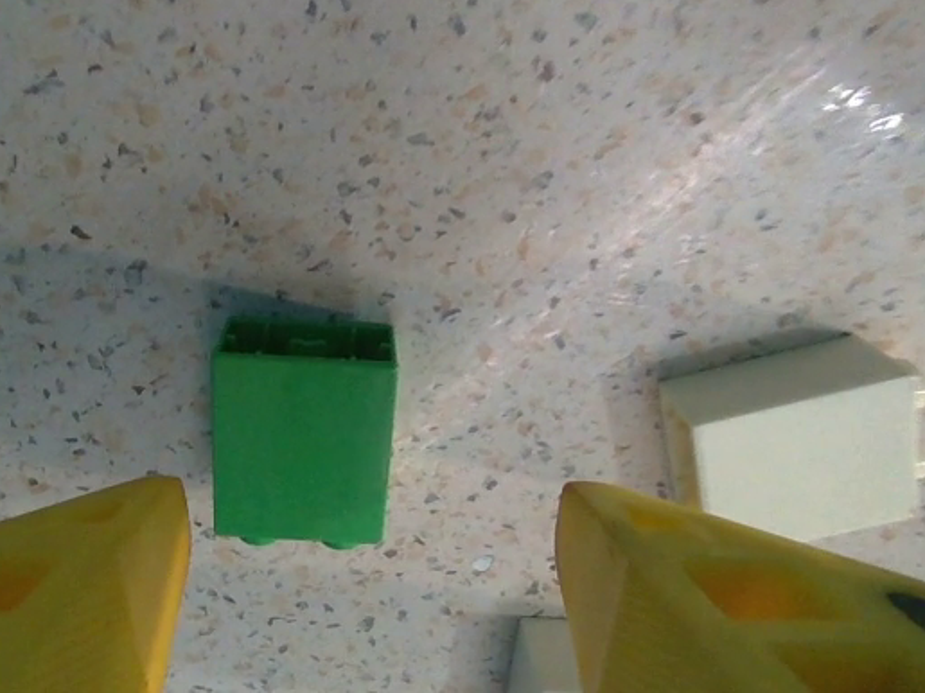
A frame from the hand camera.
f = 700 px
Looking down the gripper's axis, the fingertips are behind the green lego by 2.7 cm.
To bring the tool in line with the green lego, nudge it left.
